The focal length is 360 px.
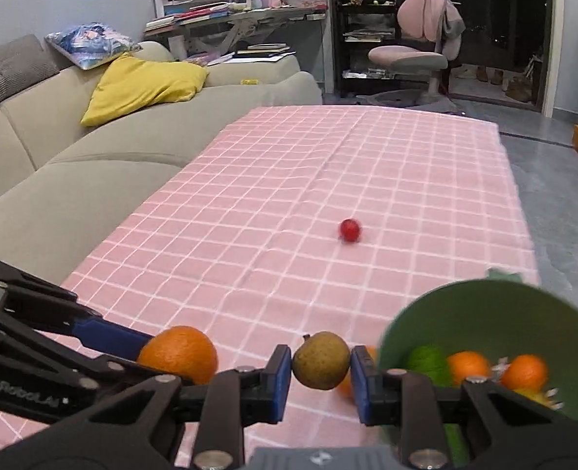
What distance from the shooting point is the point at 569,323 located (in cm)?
22.4

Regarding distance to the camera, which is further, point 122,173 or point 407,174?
point 122,173

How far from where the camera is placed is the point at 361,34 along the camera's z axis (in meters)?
2.38

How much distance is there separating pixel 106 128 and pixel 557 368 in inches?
50.83

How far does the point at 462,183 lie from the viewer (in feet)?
1.85

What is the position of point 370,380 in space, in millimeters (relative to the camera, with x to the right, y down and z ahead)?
(24, 42, 99)

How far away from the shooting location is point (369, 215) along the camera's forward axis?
1.659ft

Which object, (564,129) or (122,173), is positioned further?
(564,129)

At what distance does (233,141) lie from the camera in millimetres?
831

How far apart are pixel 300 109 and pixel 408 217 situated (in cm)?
60.6

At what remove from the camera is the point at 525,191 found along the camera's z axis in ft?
4.31

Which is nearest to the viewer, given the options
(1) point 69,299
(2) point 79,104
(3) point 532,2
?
(1) point 69,299

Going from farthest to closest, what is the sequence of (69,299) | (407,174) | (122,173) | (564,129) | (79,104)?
(564,129) → (79,104) → (122,173) → (407,174) → (69,299)

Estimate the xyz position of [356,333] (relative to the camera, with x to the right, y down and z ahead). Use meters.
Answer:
(0.065, 0.094, 0.340)

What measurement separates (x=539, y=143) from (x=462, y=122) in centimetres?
143.0

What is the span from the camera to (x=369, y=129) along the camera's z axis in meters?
0.81

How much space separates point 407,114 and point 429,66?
130.5 cm

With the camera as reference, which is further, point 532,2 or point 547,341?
point 532,2

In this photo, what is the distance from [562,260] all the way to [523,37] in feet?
10.69

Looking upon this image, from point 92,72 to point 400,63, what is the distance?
1582 millimetres

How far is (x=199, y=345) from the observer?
0.569 ft

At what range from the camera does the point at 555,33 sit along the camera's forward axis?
185.6 cm

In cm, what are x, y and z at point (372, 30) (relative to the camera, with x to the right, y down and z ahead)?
(59.5, -157.4, 242.8)
